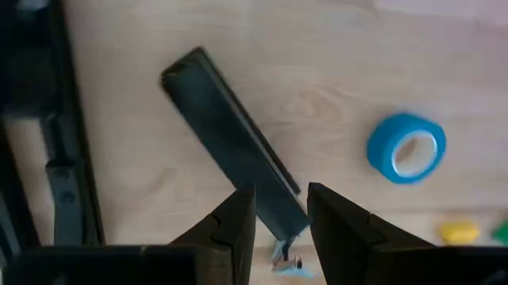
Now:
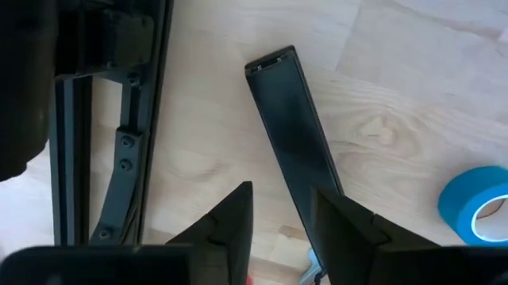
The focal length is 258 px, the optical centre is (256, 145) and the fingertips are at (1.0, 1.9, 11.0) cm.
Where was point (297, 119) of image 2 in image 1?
[222, 113]
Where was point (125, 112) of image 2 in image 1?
[50, 147]
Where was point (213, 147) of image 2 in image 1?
[154, 158]
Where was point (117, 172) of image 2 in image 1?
[61, 207]
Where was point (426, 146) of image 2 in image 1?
[344, 109]
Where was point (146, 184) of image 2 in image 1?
[97, 211]
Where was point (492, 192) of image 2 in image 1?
[405, 136]
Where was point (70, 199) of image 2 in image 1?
[15, 251]
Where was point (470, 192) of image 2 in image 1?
[386, 140]
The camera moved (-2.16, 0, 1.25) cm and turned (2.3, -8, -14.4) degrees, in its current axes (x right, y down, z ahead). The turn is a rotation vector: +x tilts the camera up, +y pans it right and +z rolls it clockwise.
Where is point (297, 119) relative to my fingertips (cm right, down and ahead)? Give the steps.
Match in image 1: (222, 113)
Lens distortion: small
With the camera's turn undone = (222, 113) rotated by (-2.3, 8, 14.4) degrees = (266, 121)
Disparity in x = 266 - 297 = -31 px
Pixels from centre = 266 - 256 = 10 px
Depth = (focal length * move right - pixels from centre * move ahead) / disparity = (258 * (-2.16) - 10 * 1.25) / (-31) = (-557.28 - 12.5) / (-31) = -569.78 / (-31) = 18.4 cm
Right of the camera = (x - centre x) * depth / focal length = (297 - 256) * 18.4 / 258 = 2.9 cm
Down from the camera = (y - centre y) * depth / focal length = (119 - 145) * 18.4 / 258 = -1.9 cm
Offset = (right, down, depth) - fingertips = (2.9, -1.9, 18.4) - (1.0, 1.9, 11.0) = (1.9, -3.8, 7.4) cm
If I closed now, would that point be between the fingertips? no
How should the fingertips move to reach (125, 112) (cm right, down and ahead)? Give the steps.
Match in image 1: (50, 147)
Lens distortion: small, but the parallax is too slight for a reliable depth
Depth by eye: about 18.7 cm
Right of the camera = (x - centre x) * depth / focal length = (125 - 256) * 18.7 / 258 = -9.5 cm
Down from the camera = (y - centre y) * depth / focal length = (112 - 145) * 18.7 / 258 = -2.4 cm
Offset = (right, down, depth) - fingertips = (-9.5, -2.4, 18.7) - (1.0, 1.9, 11.0) = (-10.5, -4.3, 7.7) cm
If I closed now, would that point be between the fingertips? no
